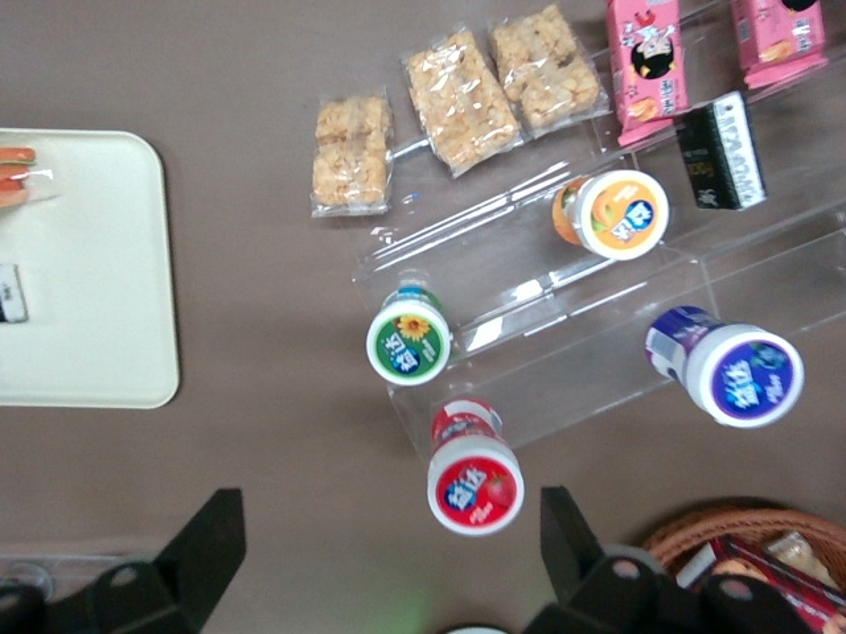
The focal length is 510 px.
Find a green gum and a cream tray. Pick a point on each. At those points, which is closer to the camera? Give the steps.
Green gum: pixel (411, 344), depth ≈ 33.1 cm
Cream tray: pixel (79, 264), depth ≈ 49.0 cm
Comparison: 33.1 < 49.0
Answer: green gum
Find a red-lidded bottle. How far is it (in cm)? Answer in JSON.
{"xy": [476, 482], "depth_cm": 28.4}
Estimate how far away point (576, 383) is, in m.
0.52
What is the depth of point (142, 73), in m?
0.46
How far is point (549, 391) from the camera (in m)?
0.52
